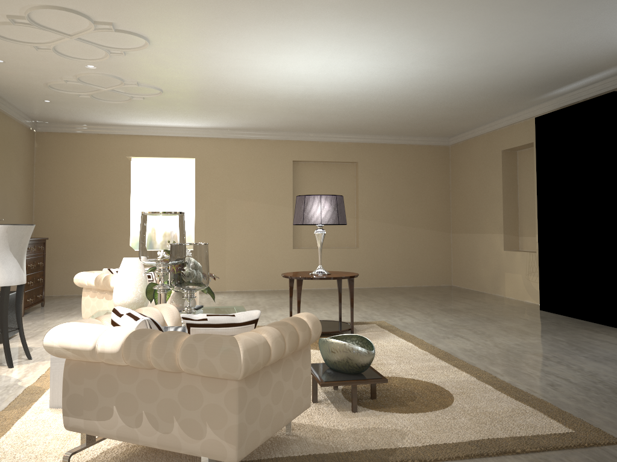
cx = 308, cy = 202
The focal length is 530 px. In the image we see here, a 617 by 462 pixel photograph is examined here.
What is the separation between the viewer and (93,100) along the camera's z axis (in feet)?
19.9

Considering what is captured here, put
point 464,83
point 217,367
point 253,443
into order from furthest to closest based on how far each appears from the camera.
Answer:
point 464,83 → point 253,443 → point 217,367

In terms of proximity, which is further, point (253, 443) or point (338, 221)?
point (338, 221)

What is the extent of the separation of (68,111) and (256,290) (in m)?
3.51

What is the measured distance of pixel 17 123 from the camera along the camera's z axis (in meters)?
6.67

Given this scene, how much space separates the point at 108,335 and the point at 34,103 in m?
5.34

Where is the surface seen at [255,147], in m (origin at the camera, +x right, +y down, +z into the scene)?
(-0.79, -0.82, 7.97)

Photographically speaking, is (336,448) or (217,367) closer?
(217,367)

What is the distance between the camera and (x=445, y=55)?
452cm

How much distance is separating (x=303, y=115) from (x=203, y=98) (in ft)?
4.69

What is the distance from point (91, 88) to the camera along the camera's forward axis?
5.57 metres

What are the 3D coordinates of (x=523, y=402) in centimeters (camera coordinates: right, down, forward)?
(109, 102, 270)

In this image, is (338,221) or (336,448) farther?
(338,221)

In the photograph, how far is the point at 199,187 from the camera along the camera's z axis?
25.5 feet

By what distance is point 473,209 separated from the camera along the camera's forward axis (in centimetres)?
783

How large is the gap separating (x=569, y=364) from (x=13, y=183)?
626 centimetres

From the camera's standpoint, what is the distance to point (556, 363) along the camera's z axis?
3.55 m

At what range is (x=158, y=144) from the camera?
7.69m

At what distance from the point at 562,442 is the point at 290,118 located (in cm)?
547

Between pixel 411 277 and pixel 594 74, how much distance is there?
420cm

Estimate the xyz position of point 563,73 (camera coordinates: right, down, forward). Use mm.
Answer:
(2409, -1221, 5050)

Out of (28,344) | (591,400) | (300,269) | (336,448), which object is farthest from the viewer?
(300,269)

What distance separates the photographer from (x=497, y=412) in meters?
2.56
